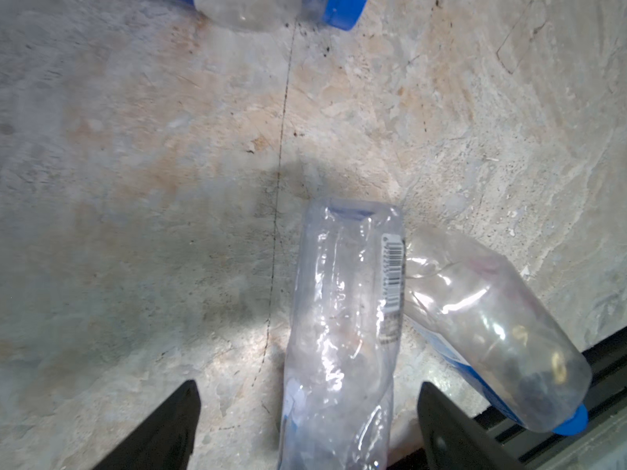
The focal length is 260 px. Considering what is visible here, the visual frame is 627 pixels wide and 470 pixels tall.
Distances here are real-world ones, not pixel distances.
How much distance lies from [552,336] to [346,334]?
4.37 inches

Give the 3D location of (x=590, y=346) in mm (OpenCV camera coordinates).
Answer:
(240, 90, 232)

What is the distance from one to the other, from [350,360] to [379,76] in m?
0.150

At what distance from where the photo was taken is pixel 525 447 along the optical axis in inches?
8.50

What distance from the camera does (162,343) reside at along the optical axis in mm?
137

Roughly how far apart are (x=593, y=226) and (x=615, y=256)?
1.57 inches

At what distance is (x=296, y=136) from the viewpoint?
0.492 ft

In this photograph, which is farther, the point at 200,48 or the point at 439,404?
the point at 200,48

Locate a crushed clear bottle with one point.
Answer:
(344,325)

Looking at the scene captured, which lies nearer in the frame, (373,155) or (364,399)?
(364,399)

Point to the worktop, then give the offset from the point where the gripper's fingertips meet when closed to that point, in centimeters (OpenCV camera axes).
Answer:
(100, 204), offset (-10.0, -6.7, 3.3)

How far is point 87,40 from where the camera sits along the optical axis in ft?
0.396

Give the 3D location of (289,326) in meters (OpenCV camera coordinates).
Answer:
(-0.015, 0.052, 0.156)

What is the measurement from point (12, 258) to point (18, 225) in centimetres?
1.5

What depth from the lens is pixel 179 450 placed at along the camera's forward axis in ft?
0.252

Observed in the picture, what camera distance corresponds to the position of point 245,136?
0.468 ft

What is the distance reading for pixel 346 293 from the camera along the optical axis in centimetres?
11.3

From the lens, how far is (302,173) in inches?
6.00

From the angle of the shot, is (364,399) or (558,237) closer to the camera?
(364,399)
